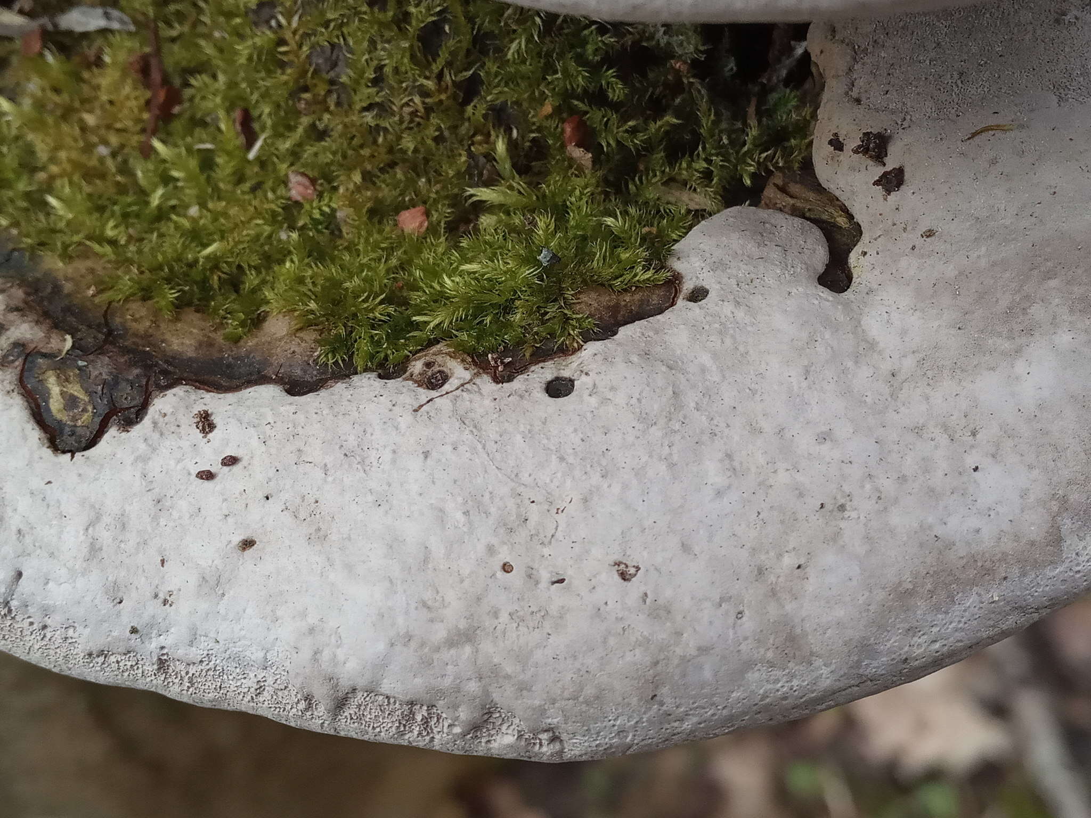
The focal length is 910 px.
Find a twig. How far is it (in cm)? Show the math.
Position in the image: (153, 87)
Edges: (147, 157), (154, 16)
Span in pixels = √((154 − 147)² + (157 − 16)²) = 141 px
Physical span ≈ 2.5 cm
Depth = focal length × physical span ÷ span in pixels = 910 × 2.5 ÷ 141 = 16.1 cm
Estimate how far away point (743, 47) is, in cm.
15.1
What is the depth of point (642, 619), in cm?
11.8
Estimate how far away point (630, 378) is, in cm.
12.3
